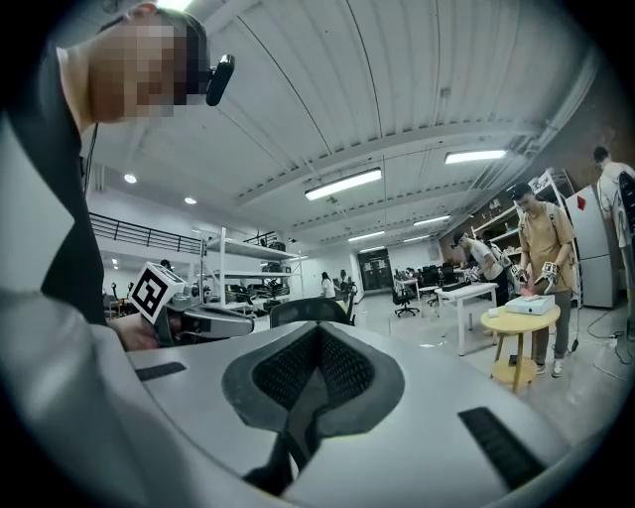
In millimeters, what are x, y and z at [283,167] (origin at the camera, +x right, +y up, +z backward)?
(-544, 1277, -2142)

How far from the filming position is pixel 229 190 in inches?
95.60

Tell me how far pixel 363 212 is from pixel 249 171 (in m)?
2.833

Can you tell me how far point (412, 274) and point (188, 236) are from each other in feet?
34.198

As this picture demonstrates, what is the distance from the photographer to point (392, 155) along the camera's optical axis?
6.668 feet

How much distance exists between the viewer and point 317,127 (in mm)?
1538

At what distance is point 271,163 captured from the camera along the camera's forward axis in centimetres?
202.7

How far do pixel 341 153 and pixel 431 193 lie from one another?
8.956ft

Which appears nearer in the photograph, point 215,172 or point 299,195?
point 215,172

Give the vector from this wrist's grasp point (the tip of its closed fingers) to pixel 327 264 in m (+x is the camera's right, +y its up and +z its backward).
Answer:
(0.340, -0.475, -4.998)

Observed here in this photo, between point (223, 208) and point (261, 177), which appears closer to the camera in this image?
point (261, 177)

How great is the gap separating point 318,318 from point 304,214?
3544 millimetres

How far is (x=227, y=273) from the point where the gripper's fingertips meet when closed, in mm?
2044

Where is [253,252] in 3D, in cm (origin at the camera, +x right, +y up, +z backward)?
(-119.4, -6.4, -264.4)

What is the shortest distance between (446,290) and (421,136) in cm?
214.0

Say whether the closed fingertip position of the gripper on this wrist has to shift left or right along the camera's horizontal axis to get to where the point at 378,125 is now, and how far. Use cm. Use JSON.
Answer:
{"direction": "right", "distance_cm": 77.8}

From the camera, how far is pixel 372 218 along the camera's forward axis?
4.529 m

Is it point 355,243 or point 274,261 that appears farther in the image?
point 355,243

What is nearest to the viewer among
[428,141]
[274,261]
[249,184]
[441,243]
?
[428,141]

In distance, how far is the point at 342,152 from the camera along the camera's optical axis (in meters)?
1.915

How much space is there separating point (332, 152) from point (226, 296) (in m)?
2.500

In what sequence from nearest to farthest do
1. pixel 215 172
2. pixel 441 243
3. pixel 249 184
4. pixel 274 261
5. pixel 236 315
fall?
pixel 236 315
pixel 215 172
pixel 249 184
pixel 274 261
pixel 441 243

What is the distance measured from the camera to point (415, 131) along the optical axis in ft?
4.970

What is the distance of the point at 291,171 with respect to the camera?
224.0cm

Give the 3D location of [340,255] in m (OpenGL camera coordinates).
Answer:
(0.760, -0.217, -4.993)

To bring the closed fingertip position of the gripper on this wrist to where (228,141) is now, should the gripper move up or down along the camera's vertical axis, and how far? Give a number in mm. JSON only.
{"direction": "up", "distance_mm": 1411}

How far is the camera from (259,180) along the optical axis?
234.6 cm
